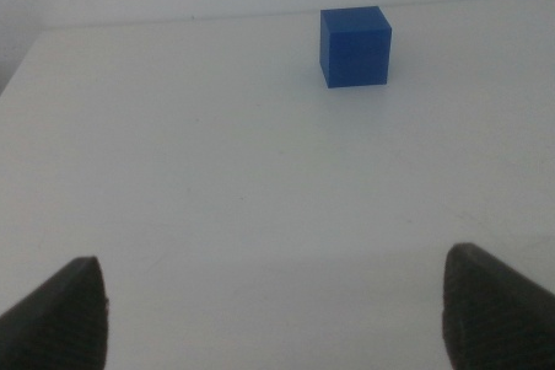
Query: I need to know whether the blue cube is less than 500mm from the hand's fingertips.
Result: yes
